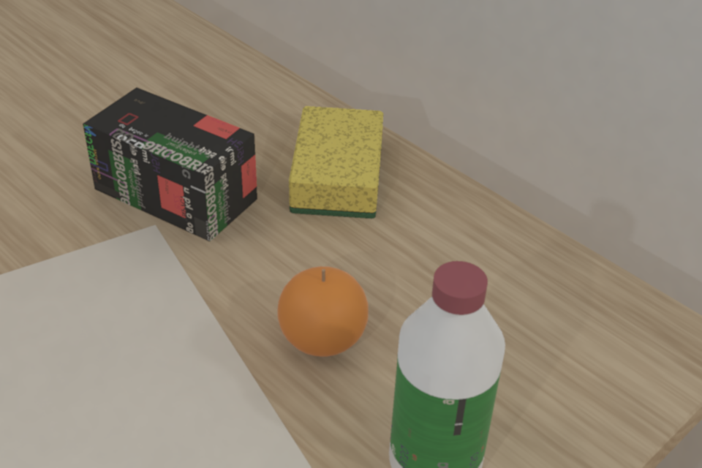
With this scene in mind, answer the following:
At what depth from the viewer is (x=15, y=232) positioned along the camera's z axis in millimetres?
800

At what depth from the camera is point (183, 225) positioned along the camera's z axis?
0.803 m

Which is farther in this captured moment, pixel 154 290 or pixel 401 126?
pixel 401 126

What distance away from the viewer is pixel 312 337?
67.2cm

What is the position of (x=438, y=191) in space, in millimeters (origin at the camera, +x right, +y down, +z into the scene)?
(77, -37, 857)

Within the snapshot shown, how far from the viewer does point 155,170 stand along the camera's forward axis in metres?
0.782

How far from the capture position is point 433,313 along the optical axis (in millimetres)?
545

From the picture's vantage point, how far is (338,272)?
0.691 m

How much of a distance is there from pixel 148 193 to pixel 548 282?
0.335 metres

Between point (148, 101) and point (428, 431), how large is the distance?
0.402 meters

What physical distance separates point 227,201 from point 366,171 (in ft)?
0.390

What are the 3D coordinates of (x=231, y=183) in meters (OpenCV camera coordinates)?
(-0.098, -0.041, 0.792)

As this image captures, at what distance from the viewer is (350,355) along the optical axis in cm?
70.9

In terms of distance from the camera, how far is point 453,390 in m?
0.551

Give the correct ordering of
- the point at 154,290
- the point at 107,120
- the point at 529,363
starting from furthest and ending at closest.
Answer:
the point at 107,120, the point at 154,290, the point at 529,363

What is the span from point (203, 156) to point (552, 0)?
33.9 centimetres

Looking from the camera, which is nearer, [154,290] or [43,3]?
[154,290]
